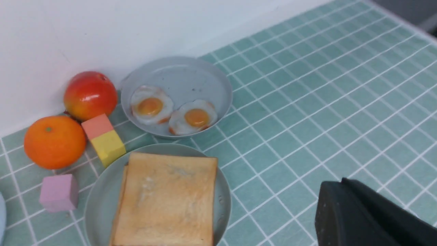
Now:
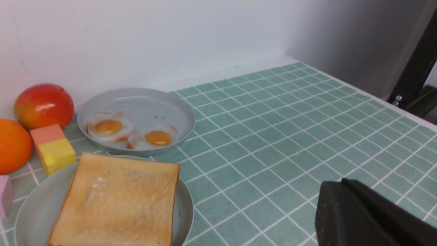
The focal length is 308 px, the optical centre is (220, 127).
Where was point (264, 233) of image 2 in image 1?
[296, 218]
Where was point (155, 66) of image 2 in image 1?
[189, 30]
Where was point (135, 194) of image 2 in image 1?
[179, 192]
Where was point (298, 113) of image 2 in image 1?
[343, 72]
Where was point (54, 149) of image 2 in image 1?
[105, 143]
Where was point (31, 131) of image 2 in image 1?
[82, 123]
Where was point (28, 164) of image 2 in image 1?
[85, 152]
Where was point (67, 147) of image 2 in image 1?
[116, 140]
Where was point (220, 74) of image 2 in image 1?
[258, 24]
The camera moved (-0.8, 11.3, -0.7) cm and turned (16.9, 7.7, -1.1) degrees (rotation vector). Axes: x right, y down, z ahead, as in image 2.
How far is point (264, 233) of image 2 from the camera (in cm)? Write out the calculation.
In image 1: (296, 218)
Lens distortion: small
Corrected for the turn = (296, 218) rotated by (-16.9, -7.7, 1.1) degrees = (258, 327)
Disparity in y = 327 - 233 = 94 px
Pixels from centre = 327 - 127 = 200 px
Depth = (focal length * move down - pixels from centre * move ahead) / disparity = (308 * 11.3 - 200 * (-0.7)) / 94 = (3480.4 - (-140)) / 94 = 3620.4 / 94 = 38.5 cm
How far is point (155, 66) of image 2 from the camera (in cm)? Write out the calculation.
In image 1: (189, 30)
Lens distortion: small
Corrected for the turn = (189, 30) rotated by (-16.9, -7.7, 1.1) degrees = (150, 122)
Disparity in y = 122 - 66 = 56 px
Pixels from centre = 122 - 127 = -5 px
Depth = (focal length * move down - pixels from centre * move ahead) / disparity = (308 * 11.3 - (-5) * (-0.7)) / 56 = (3480.4 - 3.5) / 56 = 3476.9 / 56 = 62.1 cm
